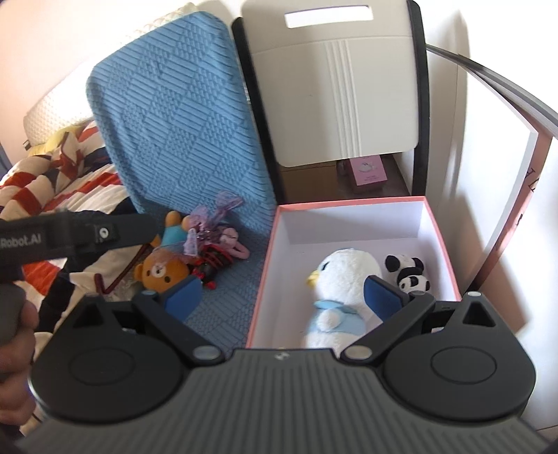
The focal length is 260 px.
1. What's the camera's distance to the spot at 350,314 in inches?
13.4 inches
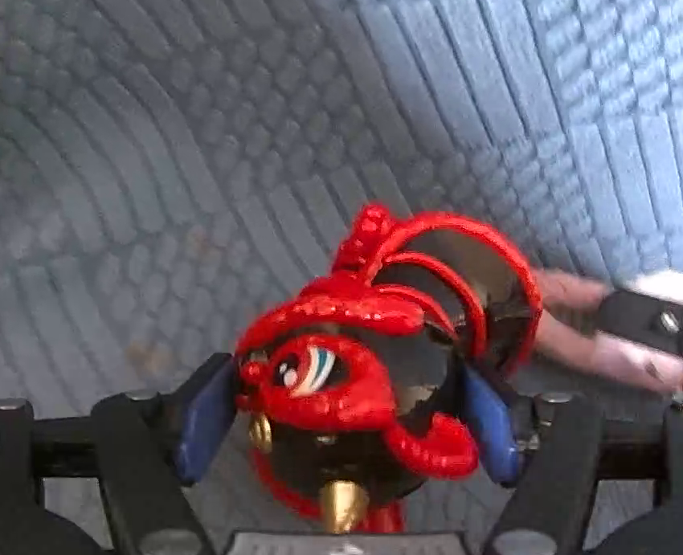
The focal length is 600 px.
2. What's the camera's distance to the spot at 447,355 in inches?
5.3 inches
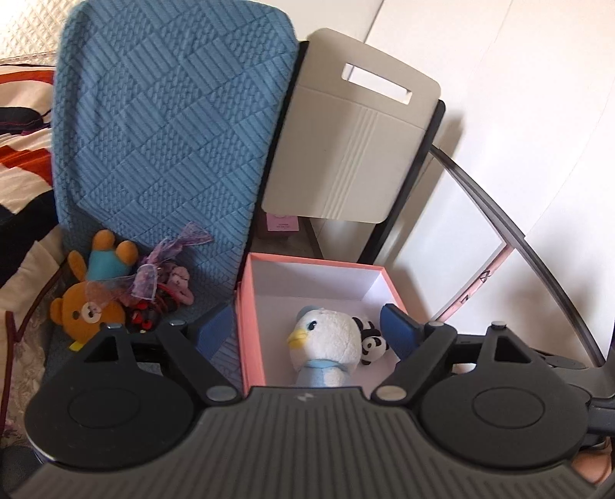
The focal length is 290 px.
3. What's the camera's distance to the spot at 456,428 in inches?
1.8 inches
